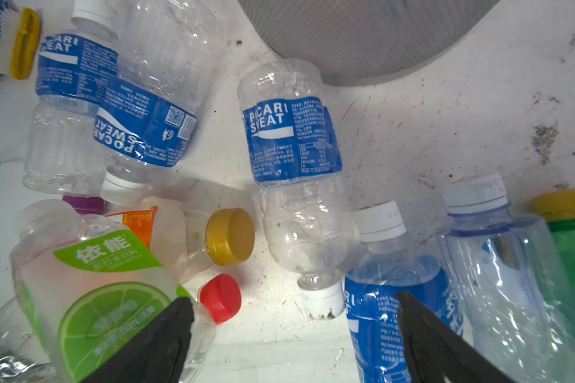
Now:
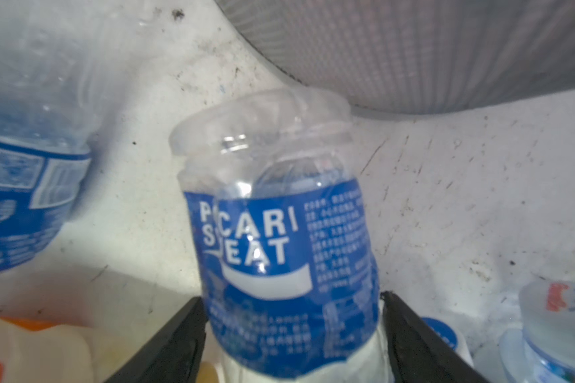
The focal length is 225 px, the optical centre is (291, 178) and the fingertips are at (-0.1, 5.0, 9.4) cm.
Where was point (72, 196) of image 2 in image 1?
[188, 138]
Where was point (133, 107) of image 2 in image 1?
[215, 93]
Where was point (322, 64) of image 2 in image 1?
[307, 54]
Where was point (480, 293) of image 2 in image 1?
[428, 197]
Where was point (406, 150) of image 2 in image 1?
[369, 104]
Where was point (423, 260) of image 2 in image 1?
[384, 174]
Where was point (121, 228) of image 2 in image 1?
[206, 158]
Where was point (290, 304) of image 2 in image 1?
[284, 140]
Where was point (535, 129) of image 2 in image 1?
[460, 84]
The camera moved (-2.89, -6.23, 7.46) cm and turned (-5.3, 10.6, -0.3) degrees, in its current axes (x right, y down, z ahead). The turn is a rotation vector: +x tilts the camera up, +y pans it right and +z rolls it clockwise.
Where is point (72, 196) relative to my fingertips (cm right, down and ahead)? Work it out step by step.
Same point in image 1: (188, 138)
Lens distortion: small, but non-square pixels can throw off triangulation
Estimated depth ~ 9.6 cm
Right of the camera = (x - centre x) * depth / focal length = (72 - 291) * 9.6 / 225 = -9.3 cm
Down from the camera = (y - centre y) * depth / focal length = (196 - 178) * 9.6 / 225 = 0.8 cm
Offset = (right, down, depth) - fingertips = (-9.3, 0.8, 9.6) - (-0.1, 5.0, 9.4) = (-9.2, -4.2, 0.2) cm
Between the fingers? no
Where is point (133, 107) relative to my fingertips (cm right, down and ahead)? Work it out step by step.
Same point in image 1: (215, 93)
Lens distortion: small, but non-square pixels can throw off triangulation
Estimated depth ~ 11.5 cm
Right of the camera ~ -8.1 cm
Down from the camera ~ -3.4 cm
Offset = (right, down, depth) - fingertips = (-8.1, -3.4, 11.5) - (-0.1, 5.0, 9.4) = (-8.0, -8.4, 2.1) cm
Between the fingers? no
